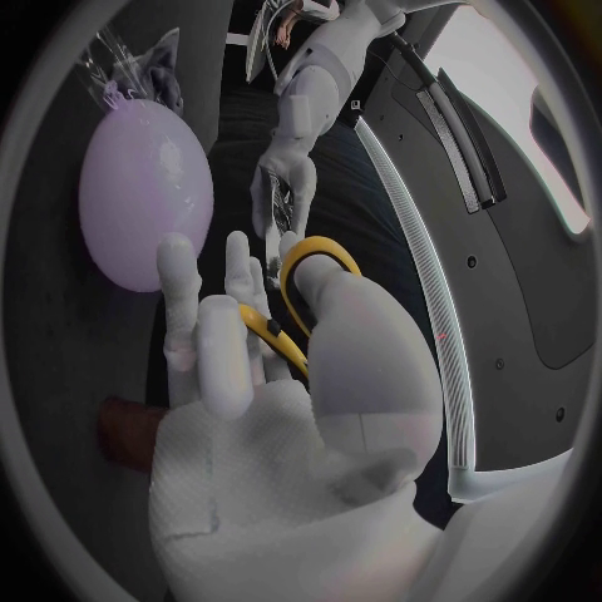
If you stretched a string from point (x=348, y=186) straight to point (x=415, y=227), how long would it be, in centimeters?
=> 71.1 cm.
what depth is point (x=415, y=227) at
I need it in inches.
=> 51.2 in.
